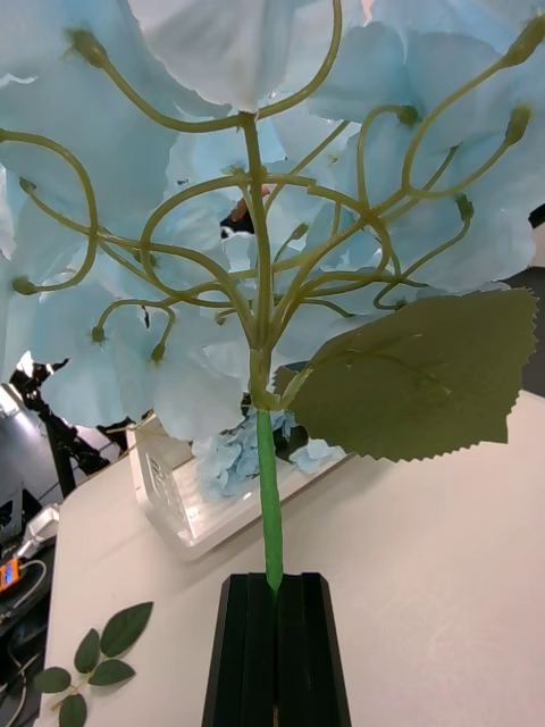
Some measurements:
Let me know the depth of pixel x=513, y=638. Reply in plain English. Roughly 0.378m.
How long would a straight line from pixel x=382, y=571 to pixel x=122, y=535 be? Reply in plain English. roughly 0.450m
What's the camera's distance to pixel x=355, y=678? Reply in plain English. Estimated at 0.405m.
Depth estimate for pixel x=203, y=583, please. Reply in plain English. It's 0.578m away.
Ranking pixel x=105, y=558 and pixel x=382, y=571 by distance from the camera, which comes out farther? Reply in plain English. Looks like pixel x=105, y=558.
